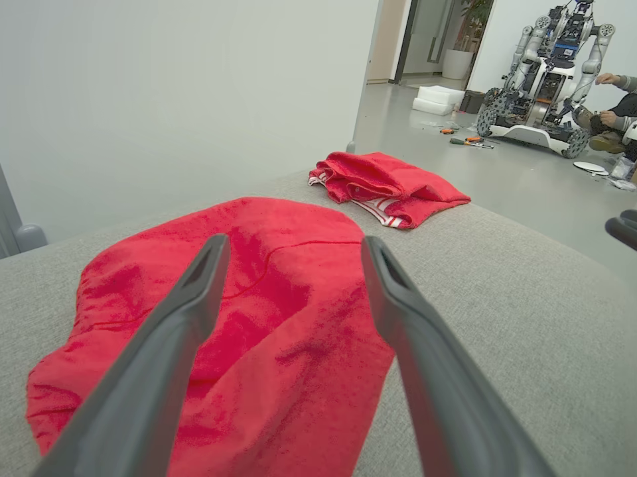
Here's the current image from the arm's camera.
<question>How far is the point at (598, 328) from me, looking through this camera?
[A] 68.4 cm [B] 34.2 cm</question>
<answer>B</answer>
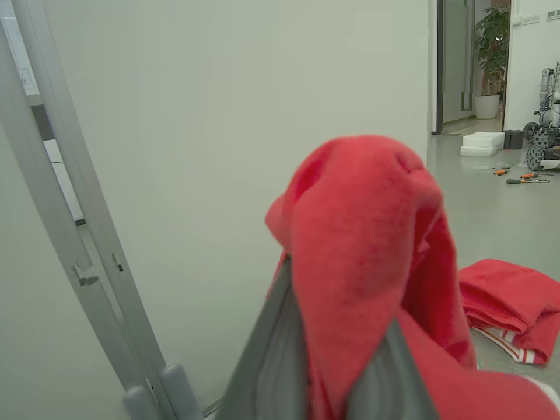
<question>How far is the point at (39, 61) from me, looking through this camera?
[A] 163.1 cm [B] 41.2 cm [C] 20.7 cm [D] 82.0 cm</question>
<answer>B</answer>
